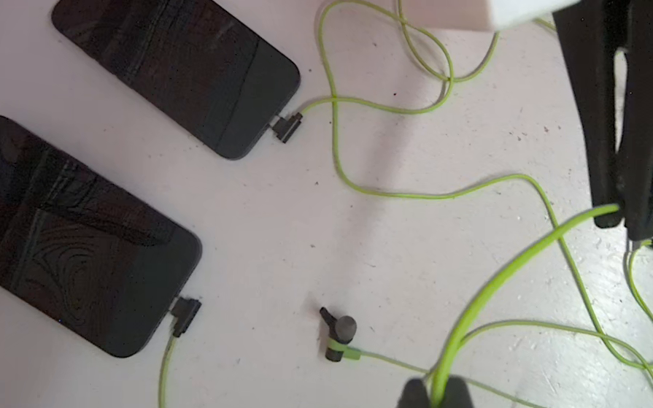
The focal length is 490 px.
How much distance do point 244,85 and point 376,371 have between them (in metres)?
0.182

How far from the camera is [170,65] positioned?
0.325m

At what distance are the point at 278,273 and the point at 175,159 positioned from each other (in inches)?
3.60

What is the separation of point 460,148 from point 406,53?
0.234 feet

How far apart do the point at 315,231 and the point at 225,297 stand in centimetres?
6.1

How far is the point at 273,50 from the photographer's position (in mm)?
322

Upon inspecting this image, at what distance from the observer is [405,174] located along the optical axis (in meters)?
0.311

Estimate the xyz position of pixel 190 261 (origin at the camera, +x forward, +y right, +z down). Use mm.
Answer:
(311, -74, 28)

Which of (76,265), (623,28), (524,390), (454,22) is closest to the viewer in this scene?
(454,22)

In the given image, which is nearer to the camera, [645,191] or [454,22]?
[454,22]

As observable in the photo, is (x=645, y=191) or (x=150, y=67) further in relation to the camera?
(x=150, y=67)

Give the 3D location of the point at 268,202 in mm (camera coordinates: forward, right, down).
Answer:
(317, -33, -3)

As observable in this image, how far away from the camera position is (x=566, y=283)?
29.4 cm

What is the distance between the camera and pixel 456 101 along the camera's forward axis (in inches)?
12.33

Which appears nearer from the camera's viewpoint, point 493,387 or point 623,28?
point 623,28

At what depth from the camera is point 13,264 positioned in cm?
31.8

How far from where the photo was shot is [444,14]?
96 mm

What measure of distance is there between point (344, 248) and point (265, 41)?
0.442ft

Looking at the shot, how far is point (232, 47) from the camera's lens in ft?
1.061

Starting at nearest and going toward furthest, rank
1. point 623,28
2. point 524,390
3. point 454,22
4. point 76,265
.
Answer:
point 454,22
point 623,28
point 524,390
point 76,265

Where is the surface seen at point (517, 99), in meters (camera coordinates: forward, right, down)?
(0.309, 0.130, -0.066)

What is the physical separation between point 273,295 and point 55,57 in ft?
0.645

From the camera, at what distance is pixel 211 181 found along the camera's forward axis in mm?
321
